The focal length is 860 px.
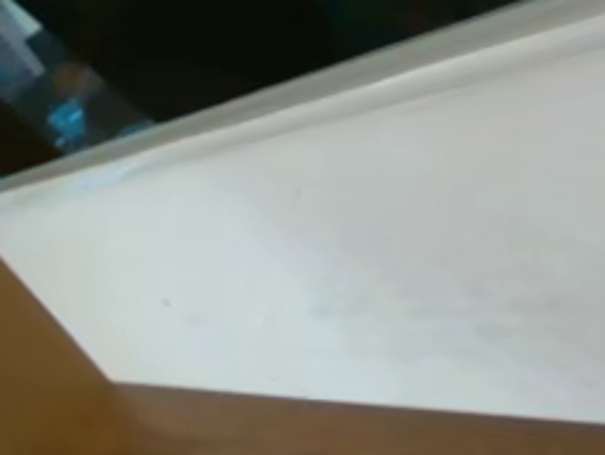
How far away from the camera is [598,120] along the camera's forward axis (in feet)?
1.81

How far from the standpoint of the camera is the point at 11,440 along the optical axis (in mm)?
1303

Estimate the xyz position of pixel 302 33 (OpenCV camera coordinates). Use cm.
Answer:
(0.0, -40.2, 176.1)

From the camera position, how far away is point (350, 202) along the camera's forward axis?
0.75 meters

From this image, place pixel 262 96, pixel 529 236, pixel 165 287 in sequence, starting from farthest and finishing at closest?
1. pixel 165 287
2. pixel 262 96
3. pixel 529 236

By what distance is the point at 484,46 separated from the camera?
573 millimetres

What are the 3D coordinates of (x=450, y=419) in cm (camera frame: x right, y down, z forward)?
(15.1, 19.5, 88.6)

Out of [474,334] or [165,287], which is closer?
[474,334]

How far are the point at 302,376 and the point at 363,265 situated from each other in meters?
0.27

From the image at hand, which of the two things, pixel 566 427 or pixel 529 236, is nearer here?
pixel 529 236

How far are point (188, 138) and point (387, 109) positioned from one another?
25.3cm

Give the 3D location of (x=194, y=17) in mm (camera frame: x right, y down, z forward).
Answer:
(-203, -395, 1595)

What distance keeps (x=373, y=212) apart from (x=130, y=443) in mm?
648

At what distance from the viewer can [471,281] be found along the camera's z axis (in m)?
0.73

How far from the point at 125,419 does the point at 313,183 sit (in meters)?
0.68

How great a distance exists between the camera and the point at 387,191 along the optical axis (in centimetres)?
71.7

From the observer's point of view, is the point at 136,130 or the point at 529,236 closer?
the point at 529,236

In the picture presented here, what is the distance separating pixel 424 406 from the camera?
91.8 centimetres

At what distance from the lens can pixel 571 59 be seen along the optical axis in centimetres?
53.5

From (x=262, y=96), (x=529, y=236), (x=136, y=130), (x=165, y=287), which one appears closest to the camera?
(x=529, y=236)

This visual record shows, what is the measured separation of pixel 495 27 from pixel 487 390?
387 millimetres

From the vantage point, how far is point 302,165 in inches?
29.67

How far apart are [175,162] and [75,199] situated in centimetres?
23.7
